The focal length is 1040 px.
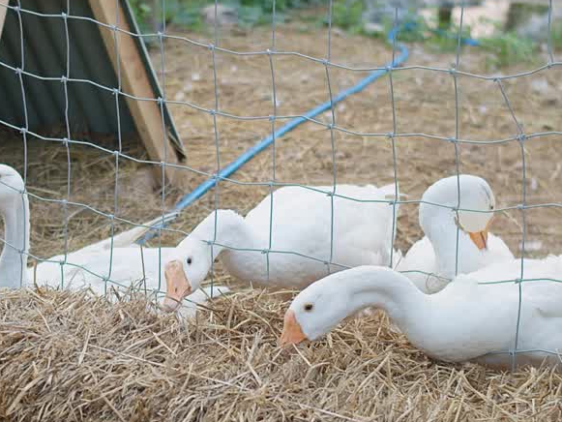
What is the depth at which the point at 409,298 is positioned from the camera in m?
2.74

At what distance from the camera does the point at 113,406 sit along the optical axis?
246 centimetres

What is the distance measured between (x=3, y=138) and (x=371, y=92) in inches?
112

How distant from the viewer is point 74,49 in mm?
5403

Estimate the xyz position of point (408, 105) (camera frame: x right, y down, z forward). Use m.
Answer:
(0.91, -0.75, 7.53)

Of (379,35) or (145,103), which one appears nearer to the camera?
(145,103)

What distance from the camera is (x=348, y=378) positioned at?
8.34 ft

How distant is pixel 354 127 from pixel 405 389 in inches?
173

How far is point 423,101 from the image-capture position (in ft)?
25.2

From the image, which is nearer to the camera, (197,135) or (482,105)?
(197,135)

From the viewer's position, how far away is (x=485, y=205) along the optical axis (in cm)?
380

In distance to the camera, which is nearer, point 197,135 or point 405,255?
point 405,255

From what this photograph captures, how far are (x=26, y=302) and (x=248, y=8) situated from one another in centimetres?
736

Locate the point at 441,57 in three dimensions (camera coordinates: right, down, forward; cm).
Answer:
(134, -128, 886)

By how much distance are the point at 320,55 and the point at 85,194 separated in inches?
148

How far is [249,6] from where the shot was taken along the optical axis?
32.7ft

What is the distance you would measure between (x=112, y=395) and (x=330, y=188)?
1996 millimetres

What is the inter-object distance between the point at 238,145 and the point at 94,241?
5.28 ft

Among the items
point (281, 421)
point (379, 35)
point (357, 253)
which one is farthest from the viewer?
point (379, 35)

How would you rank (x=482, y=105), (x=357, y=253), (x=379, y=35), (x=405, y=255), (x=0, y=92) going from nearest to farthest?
1. (x=357, y=253)
2. (x=405, y=255)
3. (x=0, y=92)
4. (x=482, y=105)
5. (x=379, y=35)

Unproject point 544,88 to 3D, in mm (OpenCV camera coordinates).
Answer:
(2022, -943, 8209)

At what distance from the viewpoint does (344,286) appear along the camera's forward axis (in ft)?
8.78

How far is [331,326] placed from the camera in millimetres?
2672
